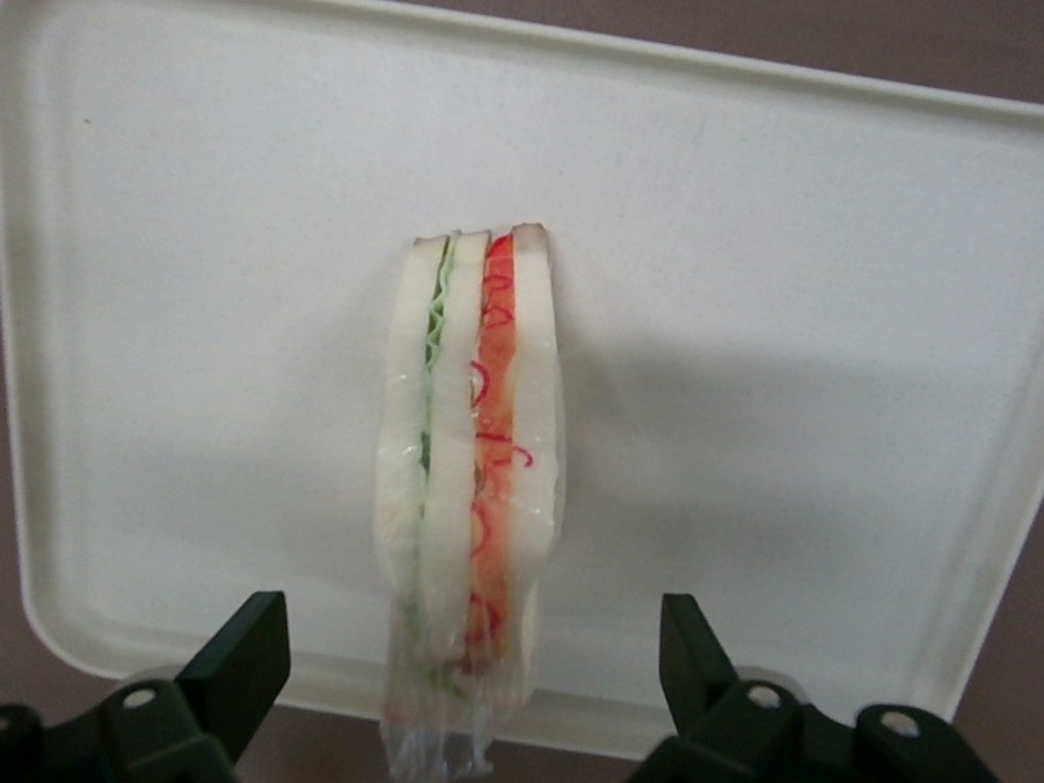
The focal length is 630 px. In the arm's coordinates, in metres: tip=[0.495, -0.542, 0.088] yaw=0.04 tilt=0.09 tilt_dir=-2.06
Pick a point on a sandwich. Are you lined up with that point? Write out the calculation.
Sandwich: pixel (472, 488)
Where the gripper would land: (479, 602)
Gap right in the picture ≈ -0.003 m
Gap up in the picture ≈ 0.028 m
Picture right, in the arm's axes = (cos(yaw), sin(yaw)) = (cos(0.04), sin(0.04)) = (0.999, 0.040)
Picture up, in the arm's axes = (-sin(yaw), cos(yaw)) = (-0.040, 0.999)
Move = gap right × picture right + gap up × picture up = -0.003 × (0.999, 0.040) + 0.028 × (-0.040, 0.999) = (-0.004, 0.028) m
New position = tip + move = (0.495, -0.542) + (-0.004, 0.028) = (0.491, -0.514) m
Distance to move = √((-0.004)² + 0.028²) = 0.028 m
Lined up (within 0.02 m)? 0.028 ≥ 0.02, so no
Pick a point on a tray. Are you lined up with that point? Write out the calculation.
Tray: pixel (785, 325)
Where the gripper would land: (479, 602)
Gap right in the picture ≈ 0.102 m
Gap up in the picture ≈ 0.062 m
Picture right, in the arm's axes = (cos(yaw), sin(yaw)) = (cos(0.04), sin(0.04)) = (0.999, 0.040)
Picture up, in the arm's axes = (-sin(yaw), cos(yaw)) = (-0.040, 0.999)
Move = gap right × picture right + gap up × picture up = 0.102 × (0.999, 0.040) + 0.062 × (-0.040, 0.999) = (0.099, 0.066) m
New position = tip + move = (0.495, -0.542) + (0.099, 0.066) = (0.594, -0.476) m
Distance to move = √(0.099² + 0.066²) = 0.119 m
Lined up (within 0.02 m)? 0.119 ≥ 0.02, so no
